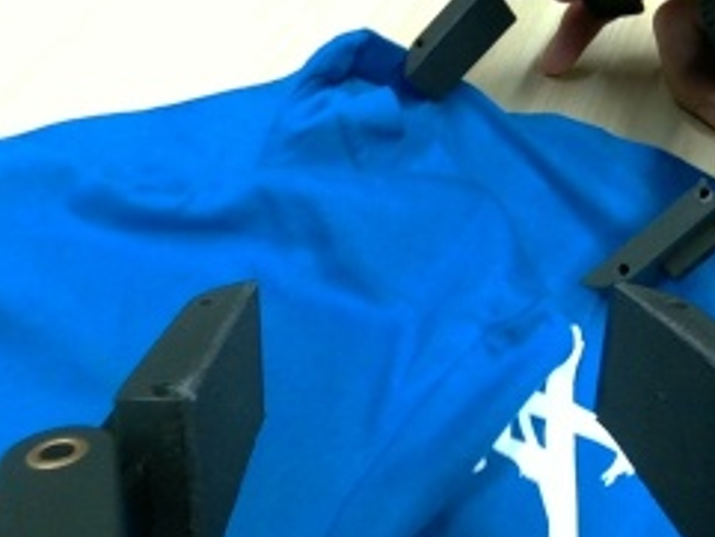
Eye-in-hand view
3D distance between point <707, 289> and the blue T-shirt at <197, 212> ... 5.8 in
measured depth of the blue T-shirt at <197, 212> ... 6.9 in
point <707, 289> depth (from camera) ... 7.3 in
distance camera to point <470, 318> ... 6.5 in
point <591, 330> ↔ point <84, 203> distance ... 5.7 in
